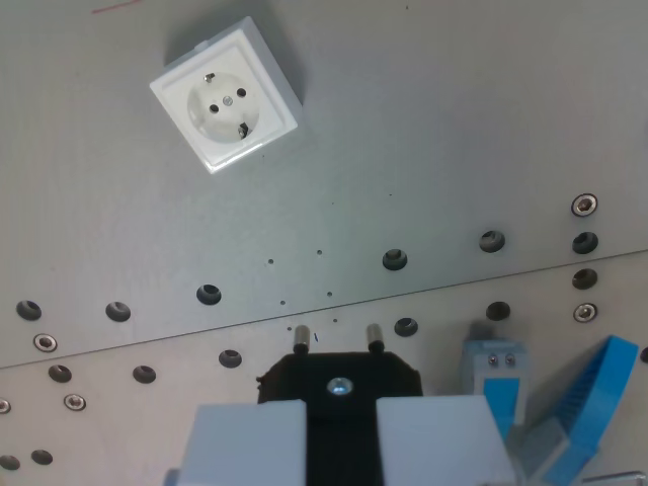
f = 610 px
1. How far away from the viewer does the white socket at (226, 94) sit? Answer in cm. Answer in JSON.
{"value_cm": 35.4}
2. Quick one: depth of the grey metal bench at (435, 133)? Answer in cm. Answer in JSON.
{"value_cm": 40.2}
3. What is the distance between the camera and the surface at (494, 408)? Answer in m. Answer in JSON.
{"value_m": 0.458}
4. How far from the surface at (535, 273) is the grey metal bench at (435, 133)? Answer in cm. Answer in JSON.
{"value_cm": 13.4}
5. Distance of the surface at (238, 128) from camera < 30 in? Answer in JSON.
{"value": true}
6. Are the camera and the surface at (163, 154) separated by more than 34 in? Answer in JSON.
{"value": false}
